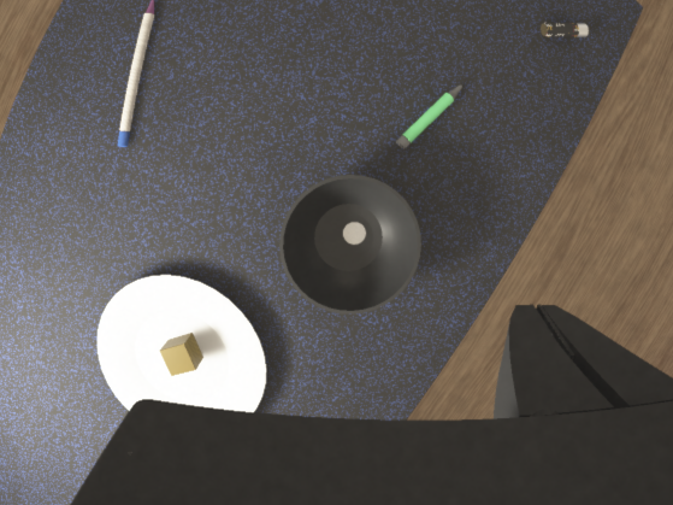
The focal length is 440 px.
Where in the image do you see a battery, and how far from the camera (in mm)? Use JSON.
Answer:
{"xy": [565, 29], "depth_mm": 346}

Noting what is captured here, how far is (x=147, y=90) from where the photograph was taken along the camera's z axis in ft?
1.21

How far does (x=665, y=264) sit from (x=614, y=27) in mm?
1150

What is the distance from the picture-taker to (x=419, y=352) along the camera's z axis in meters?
0.43

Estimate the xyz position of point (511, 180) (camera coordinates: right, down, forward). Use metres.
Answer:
(0.166, -0.069, 0.391)

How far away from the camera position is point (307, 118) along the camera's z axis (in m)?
0.38

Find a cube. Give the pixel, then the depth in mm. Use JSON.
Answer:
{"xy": [181, 354], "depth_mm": 387}

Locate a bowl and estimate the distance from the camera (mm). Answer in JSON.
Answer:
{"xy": [341, 262], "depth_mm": 401}

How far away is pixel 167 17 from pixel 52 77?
13.9 centimetres

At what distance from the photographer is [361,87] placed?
372mm

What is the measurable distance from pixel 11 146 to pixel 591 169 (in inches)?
51.08

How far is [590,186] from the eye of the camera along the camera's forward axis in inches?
43.08

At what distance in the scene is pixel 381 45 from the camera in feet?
1.19

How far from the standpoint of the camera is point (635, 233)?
1126mm

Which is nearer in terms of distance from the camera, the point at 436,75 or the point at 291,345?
the point at 436,75

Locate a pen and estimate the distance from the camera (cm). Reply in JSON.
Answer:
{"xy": [429, 117], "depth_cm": 36.8}

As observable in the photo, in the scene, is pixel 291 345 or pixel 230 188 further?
pixel 291 345

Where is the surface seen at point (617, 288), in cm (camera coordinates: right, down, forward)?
(86.9, 11.5, 116.2)

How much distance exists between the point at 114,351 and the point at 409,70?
1.314 feet

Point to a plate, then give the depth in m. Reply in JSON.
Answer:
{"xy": [170, 317], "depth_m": 0.410}

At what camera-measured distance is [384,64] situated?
367mm

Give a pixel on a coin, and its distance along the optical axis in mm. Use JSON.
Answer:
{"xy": [354, 233], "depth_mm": 393}
